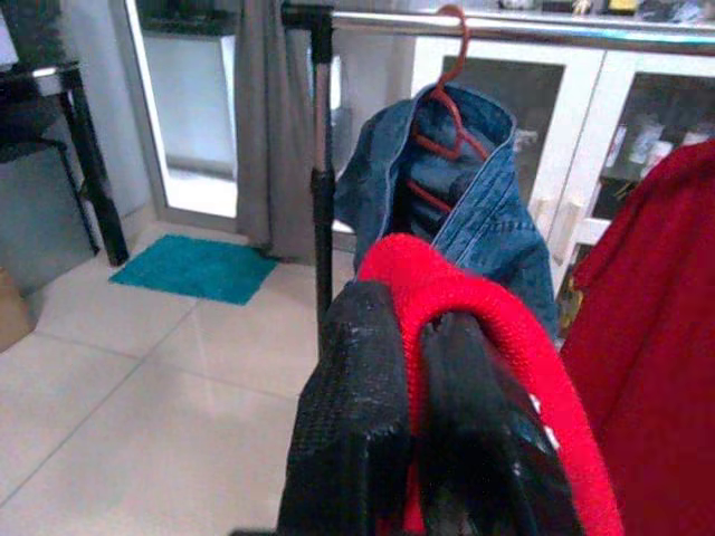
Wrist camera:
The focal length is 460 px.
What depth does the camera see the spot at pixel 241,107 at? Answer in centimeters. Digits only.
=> 131.1
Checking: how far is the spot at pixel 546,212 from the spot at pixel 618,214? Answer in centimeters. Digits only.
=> 41.1
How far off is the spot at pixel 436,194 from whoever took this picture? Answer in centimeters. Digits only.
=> 51.2
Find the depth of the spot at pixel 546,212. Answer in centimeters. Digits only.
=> 101.1
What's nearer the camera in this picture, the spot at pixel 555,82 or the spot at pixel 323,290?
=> spot at pixel 323,290
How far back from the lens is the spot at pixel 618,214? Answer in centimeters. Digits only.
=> 61.0
